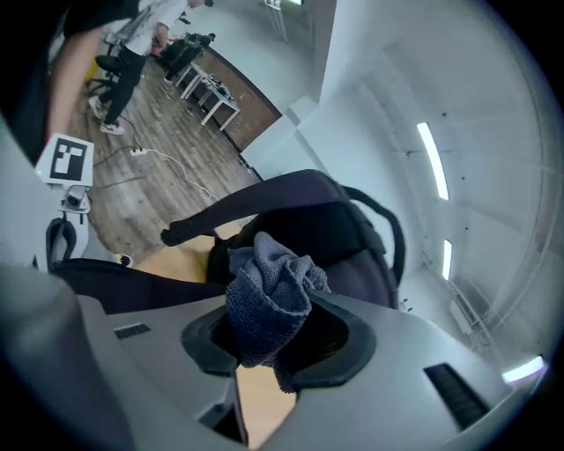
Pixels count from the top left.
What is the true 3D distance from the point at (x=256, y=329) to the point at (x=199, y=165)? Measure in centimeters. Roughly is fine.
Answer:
distance from the point at (x=256, y=329) to the point at (x=199, y=165) is roughly 219 centimeters
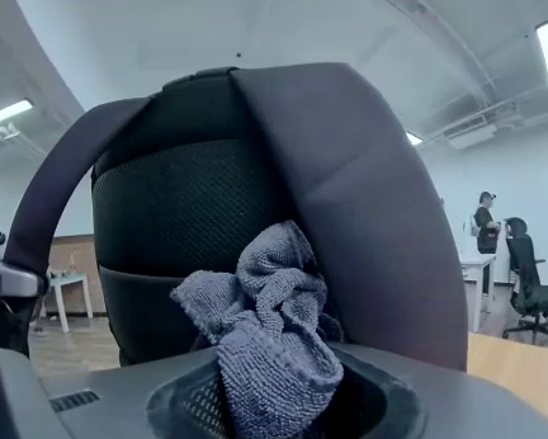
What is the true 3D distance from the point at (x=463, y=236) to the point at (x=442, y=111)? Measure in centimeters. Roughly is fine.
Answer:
distance from the point at (x=463, y=236) to the point at (x=442, y=111) is roughly 256 centimeters
